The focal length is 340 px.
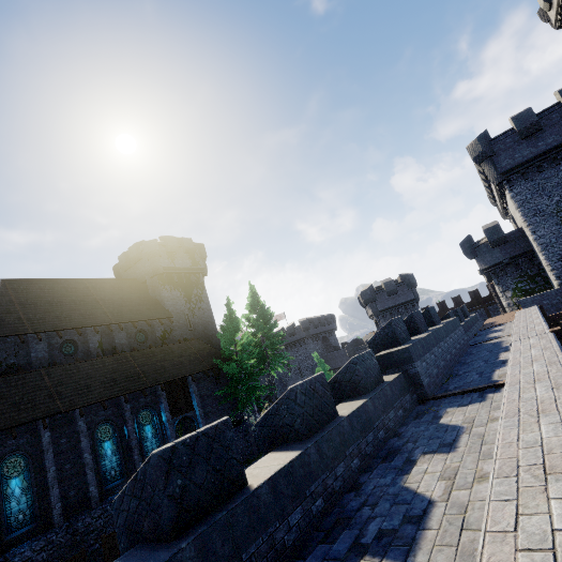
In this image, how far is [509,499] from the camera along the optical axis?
267 centimetres

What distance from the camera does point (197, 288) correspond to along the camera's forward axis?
38.7 meters

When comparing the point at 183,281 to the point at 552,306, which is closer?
the point at 552,306

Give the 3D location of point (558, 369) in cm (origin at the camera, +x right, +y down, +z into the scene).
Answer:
(442, 141, 544)

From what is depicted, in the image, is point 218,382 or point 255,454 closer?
point 255,454

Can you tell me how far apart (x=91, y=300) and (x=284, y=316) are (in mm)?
45709

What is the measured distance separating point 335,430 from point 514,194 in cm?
2707

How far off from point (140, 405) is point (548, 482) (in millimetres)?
27392

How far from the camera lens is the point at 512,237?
29.5m

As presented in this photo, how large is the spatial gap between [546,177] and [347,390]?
83.9 ft

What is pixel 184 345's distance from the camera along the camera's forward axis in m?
32.4

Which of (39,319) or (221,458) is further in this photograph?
(39,319)

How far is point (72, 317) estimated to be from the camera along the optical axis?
90.4 ft

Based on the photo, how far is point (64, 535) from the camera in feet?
63.9

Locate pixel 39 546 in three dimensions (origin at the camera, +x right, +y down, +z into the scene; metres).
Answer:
(-12.61, 13.81, 18.43)

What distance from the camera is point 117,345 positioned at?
95.5ft

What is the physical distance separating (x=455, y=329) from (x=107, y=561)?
20788 millimetres

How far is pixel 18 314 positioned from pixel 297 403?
1058 inches

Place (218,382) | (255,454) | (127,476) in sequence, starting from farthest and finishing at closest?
(218,382) > (255,454) > (127,476)

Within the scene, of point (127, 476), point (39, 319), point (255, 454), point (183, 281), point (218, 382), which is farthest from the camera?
point (183, 281)

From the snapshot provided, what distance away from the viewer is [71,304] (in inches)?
1131

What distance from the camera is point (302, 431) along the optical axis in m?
6.51

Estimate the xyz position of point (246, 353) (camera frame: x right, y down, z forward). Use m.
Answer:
(-3.01, 6.37, 30.41)
